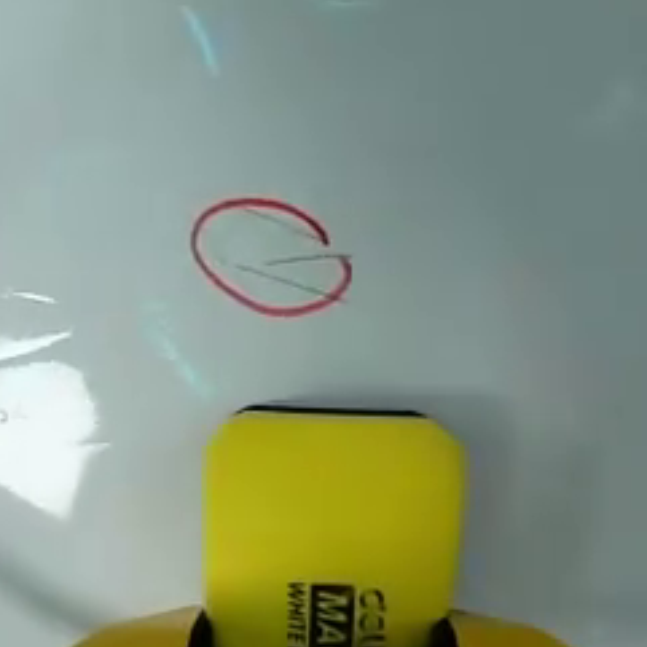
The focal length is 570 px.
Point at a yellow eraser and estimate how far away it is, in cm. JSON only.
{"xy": [331, 629], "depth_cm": 10.7}
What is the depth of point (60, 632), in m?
0.129
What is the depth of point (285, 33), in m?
0.130
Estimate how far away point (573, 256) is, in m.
0.128
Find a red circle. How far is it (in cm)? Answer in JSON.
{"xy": [269, 253], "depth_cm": 12.9}
